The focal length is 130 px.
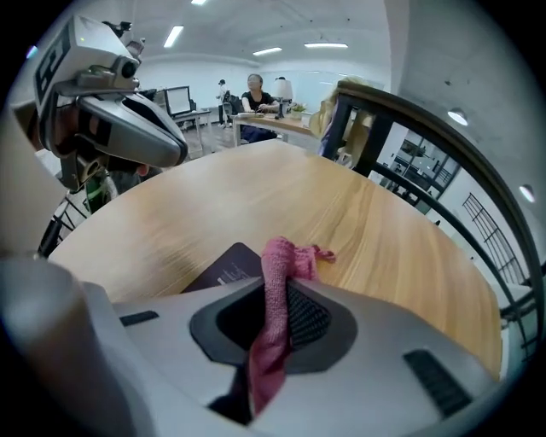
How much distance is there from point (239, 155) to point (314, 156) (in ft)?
0.744

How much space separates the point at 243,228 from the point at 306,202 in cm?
11.3

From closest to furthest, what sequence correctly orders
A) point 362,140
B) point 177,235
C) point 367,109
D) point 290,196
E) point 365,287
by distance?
point 365,287, point 177,235, point 290,196, point 367,109, point 362,140

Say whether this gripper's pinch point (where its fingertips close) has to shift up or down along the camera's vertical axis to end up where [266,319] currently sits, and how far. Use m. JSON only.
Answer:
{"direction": "down", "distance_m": 0.026}

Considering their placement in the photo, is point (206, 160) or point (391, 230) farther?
point (206, 160)

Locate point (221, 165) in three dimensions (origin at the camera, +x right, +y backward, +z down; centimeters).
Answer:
(-13.2, -28.5, -11.8)

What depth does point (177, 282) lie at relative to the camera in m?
0.109

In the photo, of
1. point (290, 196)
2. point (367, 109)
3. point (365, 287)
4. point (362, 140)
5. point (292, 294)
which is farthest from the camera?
point (362, 140)

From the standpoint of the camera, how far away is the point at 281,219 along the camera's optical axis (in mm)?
183

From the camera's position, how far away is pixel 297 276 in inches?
4.28

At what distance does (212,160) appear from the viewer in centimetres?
30.3

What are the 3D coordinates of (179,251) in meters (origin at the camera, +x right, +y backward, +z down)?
(-0.119, -0.133, 0.046)

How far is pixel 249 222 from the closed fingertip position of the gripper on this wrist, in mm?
85

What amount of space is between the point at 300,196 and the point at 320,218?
0.184ft

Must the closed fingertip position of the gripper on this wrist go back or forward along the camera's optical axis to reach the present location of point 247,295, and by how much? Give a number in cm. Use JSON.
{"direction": "back", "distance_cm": 3.6}

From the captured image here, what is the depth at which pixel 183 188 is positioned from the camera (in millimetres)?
216

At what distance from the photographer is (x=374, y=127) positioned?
31.2 cm

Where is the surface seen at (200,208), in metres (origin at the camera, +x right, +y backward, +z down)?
(-0.119, -0.184, -0.009)

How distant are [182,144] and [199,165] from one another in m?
0.232

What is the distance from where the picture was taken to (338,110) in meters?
0.358

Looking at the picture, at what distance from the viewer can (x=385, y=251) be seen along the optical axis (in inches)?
6.20

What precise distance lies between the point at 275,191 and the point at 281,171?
82mm

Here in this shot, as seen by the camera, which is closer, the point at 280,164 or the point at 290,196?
the point at 290,196

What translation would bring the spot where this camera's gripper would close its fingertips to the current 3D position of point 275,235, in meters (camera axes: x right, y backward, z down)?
(0.007, -0.056, -0.025)

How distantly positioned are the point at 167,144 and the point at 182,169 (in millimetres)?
242

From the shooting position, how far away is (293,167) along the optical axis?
0.302 meters

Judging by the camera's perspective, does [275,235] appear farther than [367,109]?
No
